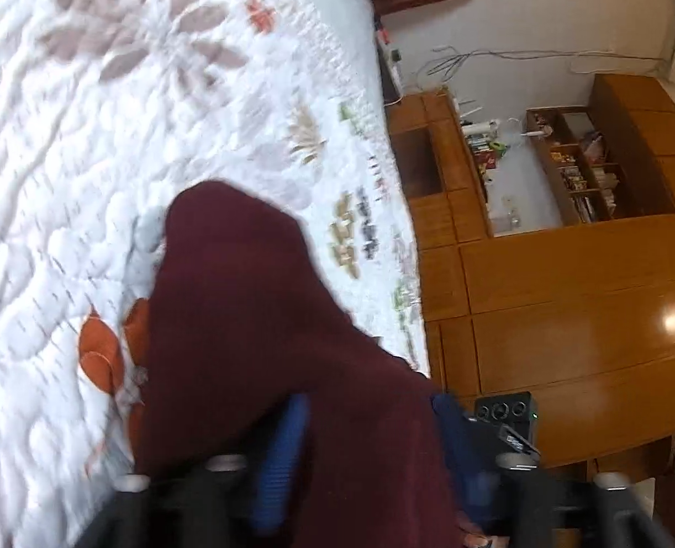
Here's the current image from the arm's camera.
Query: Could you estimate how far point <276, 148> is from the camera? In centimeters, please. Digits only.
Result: 26
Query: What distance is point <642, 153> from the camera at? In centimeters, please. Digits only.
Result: 139
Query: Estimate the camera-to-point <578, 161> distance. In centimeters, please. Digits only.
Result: 193
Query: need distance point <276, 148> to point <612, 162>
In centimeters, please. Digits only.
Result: 264
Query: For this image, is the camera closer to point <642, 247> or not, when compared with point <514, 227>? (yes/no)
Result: Yes.
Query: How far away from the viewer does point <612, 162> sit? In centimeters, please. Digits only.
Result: 179
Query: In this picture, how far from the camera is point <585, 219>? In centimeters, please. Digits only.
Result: 181
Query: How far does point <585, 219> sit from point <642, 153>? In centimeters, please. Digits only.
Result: 65
